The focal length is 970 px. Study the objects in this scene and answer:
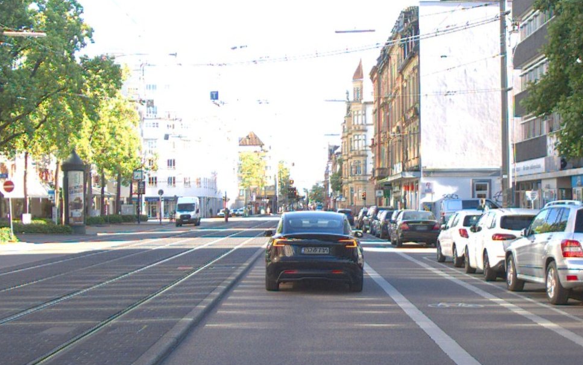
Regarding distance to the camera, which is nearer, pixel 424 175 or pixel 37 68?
pixel 37 68

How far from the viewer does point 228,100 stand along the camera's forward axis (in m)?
39.6

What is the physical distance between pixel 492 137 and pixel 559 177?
20.5 metres

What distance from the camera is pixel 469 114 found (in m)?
71.0

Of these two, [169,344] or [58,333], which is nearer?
[169,344]

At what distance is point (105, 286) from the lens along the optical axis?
19.0 meters

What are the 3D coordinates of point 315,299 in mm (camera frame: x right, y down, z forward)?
(397, 1881, 16392)

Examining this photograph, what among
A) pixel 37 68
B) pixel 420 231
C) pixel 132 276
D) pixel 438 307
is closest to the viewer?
pixel 438 307

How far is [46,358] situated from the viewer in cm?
1024

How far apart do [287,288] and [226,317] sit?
457cm

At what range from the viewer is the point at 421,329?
12.5 m

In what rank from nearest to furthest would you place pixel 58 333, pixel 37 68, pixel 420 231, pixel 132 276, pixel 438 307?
pixel 58 333 < pixel 438 307 < pixel 132 276 < pixel 420 231 < pixel 37 68

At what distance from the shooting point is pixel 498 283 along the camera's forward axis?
761 inches

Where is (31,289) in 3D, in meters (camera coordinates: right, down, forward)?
(-4.90, 1.92, 18.52)

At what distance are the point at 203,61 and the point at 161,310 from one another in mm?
25441

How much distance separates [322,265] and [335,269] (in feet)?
0.79

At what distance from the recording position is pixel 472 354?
10406 millimetres

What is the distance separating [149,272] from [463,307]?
9.44 metres

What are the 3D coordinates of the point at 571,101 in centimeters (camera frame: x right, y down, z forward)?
(767, -214, 2647)

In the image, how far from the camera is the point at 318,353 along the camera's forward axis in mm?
10625

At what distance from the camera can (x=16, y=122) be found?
71.2m

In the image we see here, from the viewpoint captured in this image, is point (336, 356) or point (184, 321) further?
point (184, 321)

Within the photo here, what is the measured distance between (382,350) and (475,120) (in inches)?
2432
